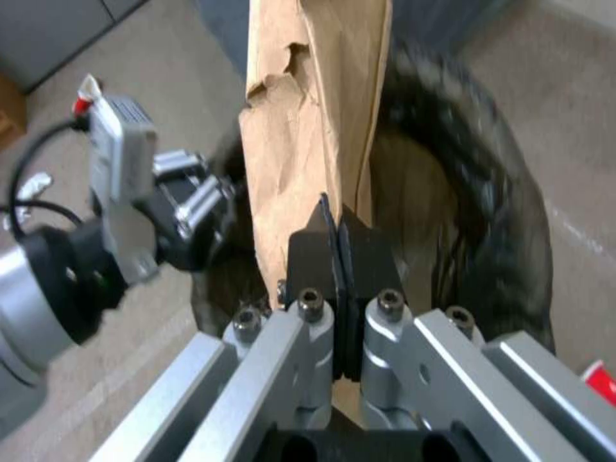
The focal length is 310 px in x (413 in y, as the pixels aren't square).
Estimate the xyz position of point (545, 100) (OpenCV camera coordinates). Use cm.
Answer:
(56.4, -23.8, 74.5)

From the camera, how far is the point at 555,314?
0.566 meters

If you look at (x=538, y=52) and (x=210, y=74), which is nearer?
(x=538, y=52)

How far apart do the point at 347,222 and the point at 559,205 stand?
28.42 inches

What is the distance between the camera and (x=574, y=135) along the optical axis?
69.1cm

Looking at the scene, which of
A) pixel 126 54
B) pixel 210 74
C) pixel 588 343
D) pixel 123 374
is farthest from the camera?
pixel 126 54

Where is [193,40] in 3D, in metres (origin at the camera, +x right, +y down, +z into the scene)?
(-0.501, -0.619, 1.340)

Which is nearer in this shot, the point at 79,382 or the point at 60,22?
the point at 79,382

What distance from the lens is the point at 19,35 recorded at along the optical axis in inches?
58.16

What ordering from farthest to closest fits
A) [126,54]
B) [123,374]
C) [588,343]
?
1. [126,54]
2. [123,374]
3. [588,343]

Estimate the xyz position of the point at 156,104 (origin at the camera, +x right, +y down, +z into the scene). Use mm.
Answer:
(-606, -380, 1229)

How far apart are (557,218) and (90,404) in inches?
44.05

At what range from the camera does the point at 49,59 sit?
1.574m

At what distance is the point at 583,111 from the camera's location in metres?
0.706

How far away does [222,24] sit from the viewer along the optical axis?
0.748 m

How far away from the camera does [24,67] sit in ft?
5.057

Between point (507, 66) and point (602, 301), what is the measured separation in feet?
1.614

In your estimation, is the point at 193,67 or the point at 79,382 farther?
the point at 193,67

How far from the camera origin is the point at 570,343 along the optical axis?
1.792ft

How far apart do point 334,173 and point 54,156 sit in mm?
1601

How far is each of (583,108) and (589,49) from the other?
147 millimetres

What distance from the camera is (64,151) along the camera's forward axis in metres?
1.295

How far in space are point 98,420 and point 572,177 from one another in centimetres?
115.5
